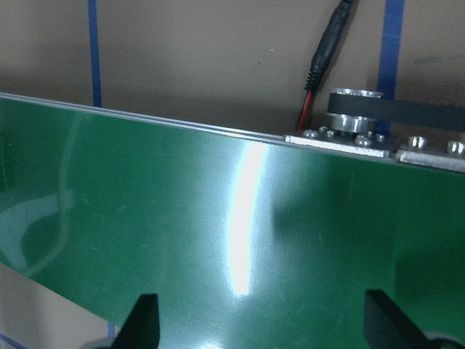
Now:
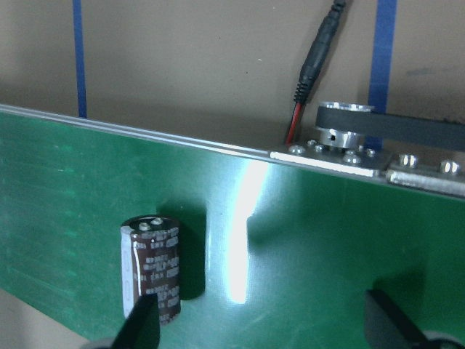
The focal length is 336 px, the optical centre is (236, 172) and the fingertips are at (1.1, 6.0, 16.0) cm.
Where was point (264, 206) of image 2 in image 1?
[279, 190]
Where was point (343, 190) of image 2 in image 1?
[355, 171]
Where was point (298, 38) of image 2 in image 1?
[309, 28]
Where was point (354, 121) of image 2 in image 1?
[364, 106]
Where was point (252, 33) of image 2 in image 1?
[264, 24]
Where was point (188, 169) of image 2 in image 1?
[202, 154]
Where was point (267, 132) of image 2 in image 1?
[278, 120]
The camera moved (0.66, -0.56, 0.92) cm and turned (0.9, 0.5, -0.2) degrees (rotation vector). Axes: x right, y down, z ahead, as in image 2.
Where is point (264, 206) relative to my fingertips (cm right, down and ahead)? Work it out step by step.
In image 1: (279, 190)
Lens distortion: small
Without the rotation = (279, 190) rotated by (-0.9, -0.5, 0.2) degrees = (276, 195)
Disparity in x = 276 - 264 = 12 px
Pixels from centre = 276 - 236 = 40 px
Depth = (focal length · move right - pixels from centre · move ahead) / disparity = (336 · 0.66 - 40 · 0.92) / 12 = (221.76 - 36.8) / 12 = 184.96 / 12 = 15.4 cm
Right of the camera = (x - centre x) · depth / focal length = (264 - 236) · 15.4 / 336 = 1.3 cm
Down from the camera = (y - centre y) · depth / focal length = (206 - 172) · 15.4 / 336 = 1.6 cm
From the fingertips = (right, down, depth) - fingertips = (1.3, 1.6, 15.4) - (1.1, 6.0, 16.0) = (0.2, -4.4, -0.6) cm
If I closed now, would that point be between the fingertips? no
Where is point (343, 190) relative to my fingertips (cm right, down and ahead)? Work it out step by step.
In image 1: (355, 171)
Lens distortion: small
Without the rotation = (355, 171) rotated by (-0.9, -0.5, 0.2) degrees = (352, 177)
Disparity in y = 177 - 190 = -13 px
Pixels from centre = 177 - 172 = 5 px
Depth = (focal length · move down - pixels from centre · move ahead) / disparity = (336 · (-0.56) - 5 · 0.92) / (-13) = (-188.16 - 4.6) / (-13) = -192.76 / (-13) = 14.8 cm
Right of the camera = (x - centre x) · depth / focal length = (343 - 236) · 14.8 / 336 = 4.7 cm
Down from the camera = (y - centre y) · depth / focal length = (190 - 172) · 14.8 / 336 = 0.8 cm
From the fingertips = (right, down, depth) - fingertips = (4.7, 0.8, 14.8) - (1.1, 6.0, 16.0) = (3.6, -5.2, -1.2) cm
If I closed now, would that point be between the fingertips? no
